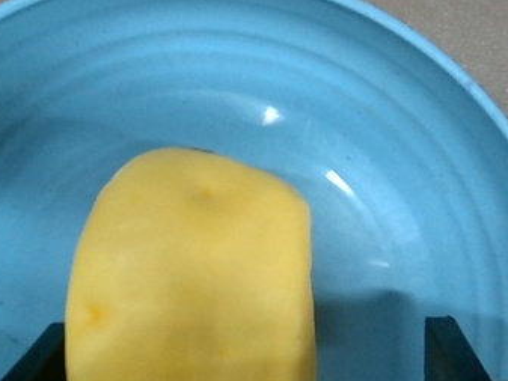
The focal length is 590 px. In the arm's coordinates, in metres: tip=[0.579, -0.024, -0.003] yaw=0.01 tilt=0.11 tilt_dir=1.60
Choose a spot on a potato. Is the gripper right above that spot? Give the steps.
Potato: pixel (193, 310)
Spot straight below the gripper: (256, 357)
Error right in the picture ~ -0.009 m
Error up in the picture ~ 0.027 m
Picture right, in the arm's axes = (cos(yaw), sin(yaw)) = (cos(0.01), sin(0.01)) = (1.000, 0.010)
Picture up, in the arm's axes = (-sin(yaw), cos(yaw)) = (-0.010, 1.000)
Move = error right * picture right + error up * picture up = -0.009 * (1.000, 0.010) + 0.027 * (-0.010, 1.000) = (-0.009, 0.027) m
New position = tip + move = (0.579, -0.024) + (-0.009, 0.027) = (0.570, 0.003) m
Length of the move = sqrt((-0.009)**2 + 0.027**2) = 0.028 m
Lined up (within 0.02 m)? 0.028 >= 0.02, so no
